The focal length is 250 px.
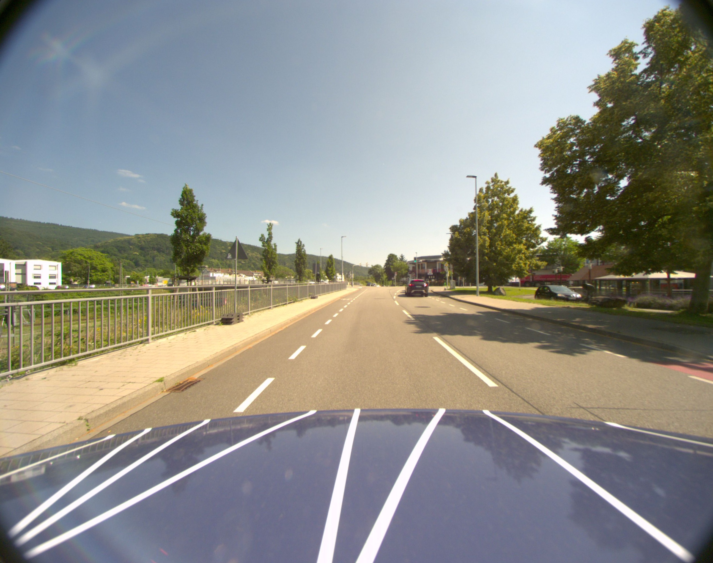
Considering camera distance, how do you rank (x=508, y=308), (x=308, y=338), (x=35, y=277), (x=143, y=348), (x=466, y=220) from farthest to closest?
(x=35, y=277)
(x=466, y=220)
(x=508, y=308)
(x=308, y=338)
(x=143, y=348)

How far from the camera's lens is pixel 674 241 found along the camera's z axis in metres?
6.66

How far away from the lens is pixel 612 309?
1181cm

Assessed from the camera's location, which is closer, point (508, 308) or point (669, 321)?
point (669, 321)

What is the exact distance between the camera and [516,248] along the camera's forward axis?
2233 centimetres

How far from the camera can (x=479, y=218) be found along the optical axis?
85.3 ft

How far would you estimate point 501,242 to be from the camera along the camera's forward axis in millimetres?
23538

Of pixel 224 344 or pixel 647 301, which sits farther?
pixel 647 301

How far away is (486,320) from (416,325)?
11.0ft

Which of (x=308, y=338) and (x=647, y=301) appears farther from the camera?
(x=647, y=301)

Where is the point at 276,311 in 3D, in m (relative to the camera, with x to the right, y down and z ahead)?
(-4.22, 1.41, 12.88)

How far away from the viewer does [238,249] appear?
8.73m

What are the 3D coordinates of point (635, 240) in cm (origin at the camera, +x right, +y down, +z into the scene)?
(988, -157, 892)

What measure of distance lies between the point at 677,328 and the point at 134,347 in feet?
47.2

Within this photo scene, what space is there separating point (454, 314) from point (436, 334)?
4927mm

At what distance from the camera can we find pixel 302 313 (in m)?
12.3

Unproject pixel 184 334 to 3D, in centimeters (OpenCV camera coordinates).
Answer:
(-527, 154, 762)

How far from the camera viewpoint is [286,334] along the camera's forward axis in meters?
8.14

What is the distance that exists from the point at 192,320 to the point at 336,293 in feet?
73.6

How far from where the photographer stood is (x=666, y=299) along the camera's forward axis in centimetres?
1473

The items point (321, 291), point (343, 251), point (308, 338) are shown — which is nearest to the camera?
point (308, 338)

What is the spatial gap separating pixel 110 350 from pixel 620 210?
14.7 metres

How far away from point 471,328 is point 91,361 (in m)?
9.60
